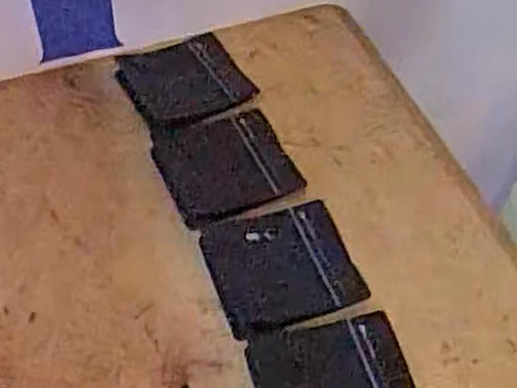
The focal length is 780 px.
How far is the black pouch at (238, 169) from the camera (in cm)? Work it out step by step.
Edge pixels: (164, 183), (280, 144)
Physical size ~ 14.2 cm
Size in pixels = sqrt((280 - 164)**2 + (183 - 144)**2) = 122 px
Distance from the camera = focal length * physical size / size in pixels = 780 * 14.2 / 122 = 90.8 cm
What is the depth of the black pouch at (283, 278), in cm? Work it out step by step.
Edge pixels: (214, 285), (346, 248)
Physical size ~ 14.3 cm
Size in pixels = sqrt((346 - 214)**2 + (285 - 248)**2) = 137 px
Distance from the camera = focal length * physical size / size in pixels = 780 * 14.3 / 137 = 81.4 cm
